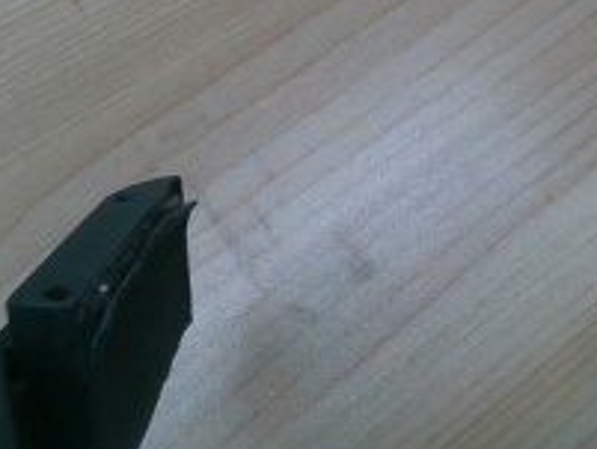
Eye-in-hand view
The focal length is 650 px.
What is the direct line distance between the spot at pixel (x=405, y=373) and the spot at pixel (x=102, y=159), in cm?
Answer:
8.6 centimeters
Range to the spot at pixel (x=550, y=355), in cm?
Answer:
13.7 centimeters
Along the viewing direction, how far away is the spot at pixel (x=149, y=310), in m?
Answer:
0.085 meters
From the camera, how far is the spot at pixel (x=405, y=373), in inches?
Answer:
5.4 inches
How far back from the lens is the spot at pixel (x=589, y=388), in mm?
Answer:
135 millimeters
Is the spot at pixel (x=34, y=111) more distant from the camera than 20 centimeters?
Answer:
no
